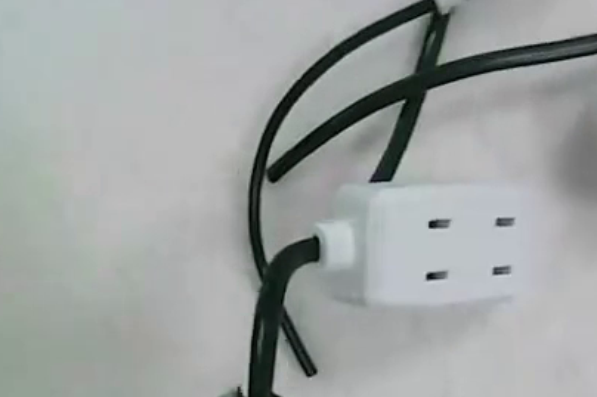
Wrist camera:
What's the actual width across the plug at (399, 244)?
28 millimeters
